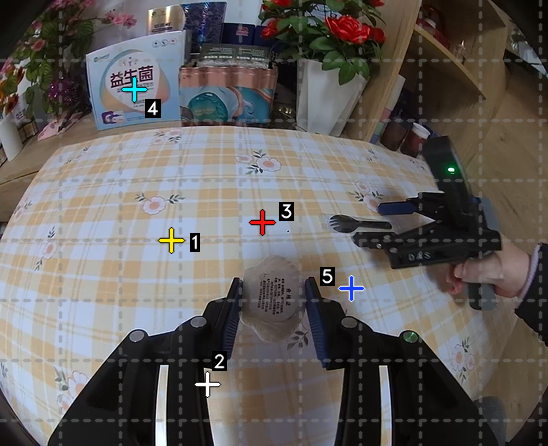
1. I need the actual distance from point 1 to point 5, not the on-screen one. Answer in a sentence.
The distance separating point 1 and point 5 is roughly 194 mm.
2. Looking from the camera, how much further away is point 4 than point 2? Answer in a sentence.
Relative to point 2, point 4 is further back by 211 mm.
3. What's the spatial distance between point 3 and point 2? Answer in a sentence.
In the real scene, point 3 and point 2 are separated by 176 mm, point to point.
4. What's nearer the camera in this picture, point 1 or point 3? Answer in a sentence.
Looking at point 1 and point 3, the camera sits closer to point 1.
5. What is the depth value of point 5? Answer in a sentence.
Along the camera's viewing axis, point 5 is 204 mm out.
